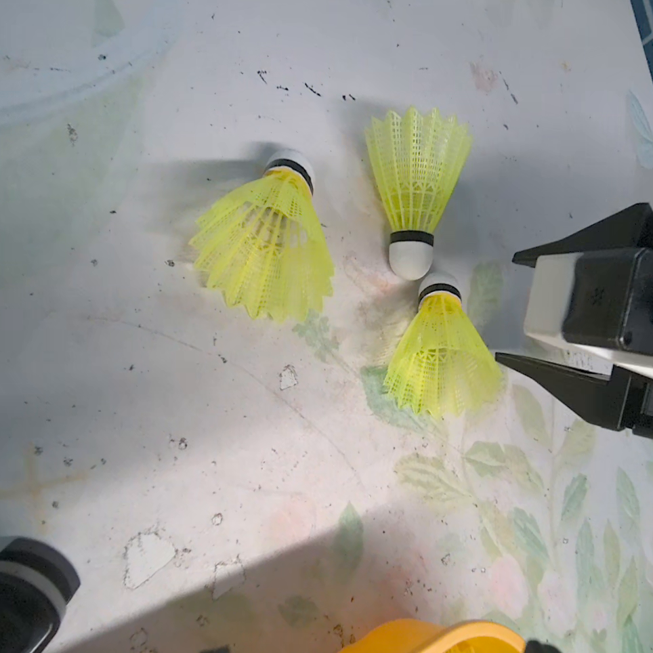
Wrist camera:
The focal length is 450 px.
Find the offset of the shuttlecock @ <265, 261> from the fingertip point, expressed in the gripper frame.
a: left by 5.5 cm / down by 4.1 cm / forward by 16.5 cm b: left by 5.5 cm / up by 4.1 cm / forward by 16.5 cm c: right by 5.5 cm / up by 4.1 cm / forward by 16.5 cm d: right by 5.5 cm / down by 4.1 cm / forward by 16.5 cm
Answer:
b
